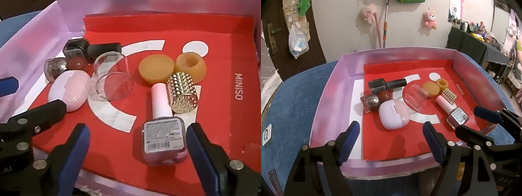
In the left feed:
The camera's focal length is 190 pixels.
How long would the gold studded cylinder located at column 182, row 91 be if I held it up to a ruler? (in millimetres) Answer: 40
To pick up the gold studded cylinder located at column 182, row 91, how wide is it across? (in millimetres) Answer: 26
Do you know how wide the amber lid located at column 155, row 67 is? (in millimetres) Answer: 38
